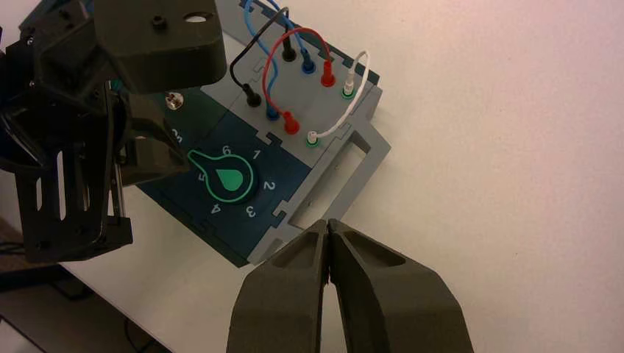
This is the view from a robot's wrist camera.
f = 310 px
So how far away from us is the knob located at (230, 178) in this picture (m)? 0.266 m
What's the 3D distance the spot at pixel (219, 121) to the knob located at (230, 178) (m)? 0.066 m
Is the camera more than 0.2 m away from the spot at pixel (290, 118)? yep
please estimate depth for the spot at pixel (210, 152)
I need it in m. 0.294 m
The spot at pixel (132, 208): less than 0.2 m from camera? nope
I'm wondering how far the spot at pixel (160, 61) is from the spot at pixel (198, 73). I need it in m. 0.016 m
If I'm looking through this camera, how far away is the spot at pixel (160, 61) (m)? 0.124 m
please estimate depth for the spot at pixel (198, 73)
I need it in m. 0.136 m
